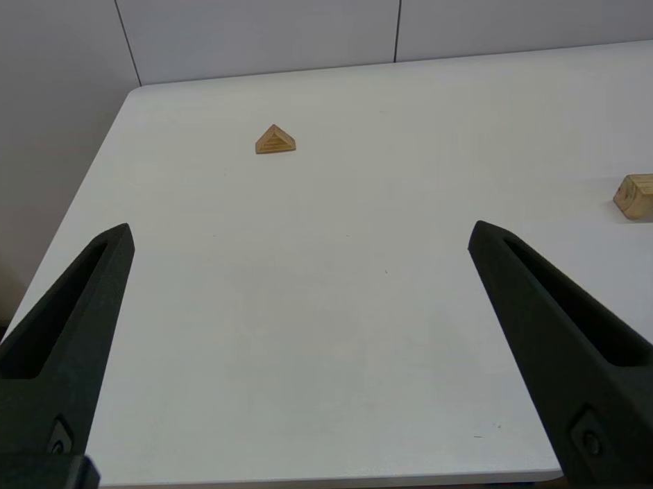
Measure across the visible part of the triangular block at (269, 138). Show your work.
Actual size ≈ 3.9 cm
Endpoints: (258, 140), (291, 136)
Size in pixels = √((291 − 258)² + (140 − 136)²) = 33 px
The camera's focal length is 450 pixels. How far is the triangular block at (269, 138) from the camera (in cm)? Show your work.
Distance = focal length × actual size / size in pixels = 450 × 3.9 / 33 = 53.2 cm
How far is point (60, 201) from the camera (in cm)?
86.9
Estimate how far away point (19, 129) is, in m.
0.759
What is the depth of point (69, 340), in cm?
7.7
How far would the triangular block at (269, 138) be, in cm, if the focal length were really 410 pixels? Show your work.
Distance = focal length × actual size / size in pixels = 410 × 3.9 / 33 = 48.5 cm
